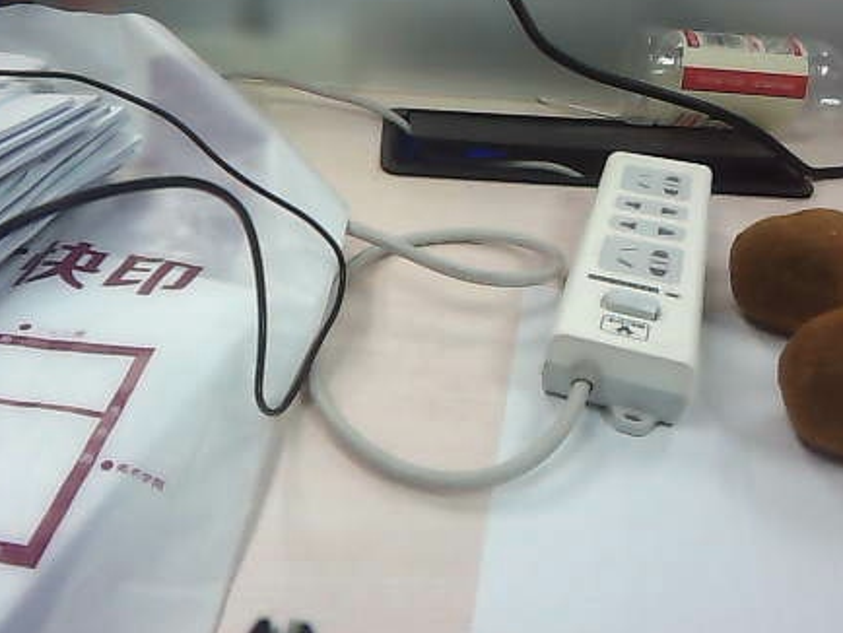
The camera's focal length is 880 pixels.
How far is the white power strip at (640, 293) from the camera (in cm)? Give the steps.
Actual size ~ 5.4 cm
Opposite edges: (568, 277), (701, 307)
Size in the image = sqrt((701 - 568)**2 + (307 - 277)**2) = 136 px
Distance from the camera = focal length * actual size / size in the image = 880 * 5.4 / 136 = 34.9 cm
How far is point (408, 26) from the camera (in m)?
0.643
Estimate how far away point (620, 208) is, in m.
0.437
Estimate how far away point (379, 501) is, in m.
0.310
